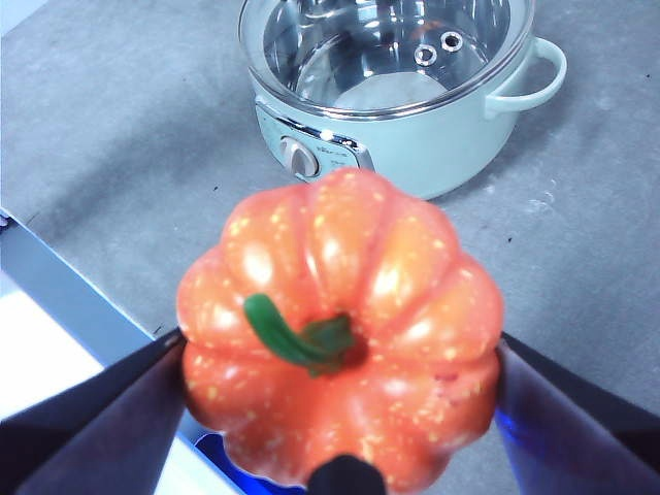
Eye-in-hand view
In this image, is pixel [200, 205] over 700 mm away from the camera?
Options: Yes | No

No

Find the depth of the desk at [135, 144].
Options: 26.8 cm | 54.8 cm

54.8 cm

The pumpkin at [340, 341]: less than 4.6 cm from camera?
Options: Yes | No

No

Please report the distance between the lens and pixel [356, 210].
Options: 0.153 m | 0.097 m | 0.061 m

0.097 m

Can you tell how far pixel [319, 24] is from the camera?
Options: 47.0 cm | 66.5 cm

47.0 cm

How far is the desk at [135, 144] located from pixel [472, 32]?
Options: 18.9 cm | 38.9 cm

38.9 cm

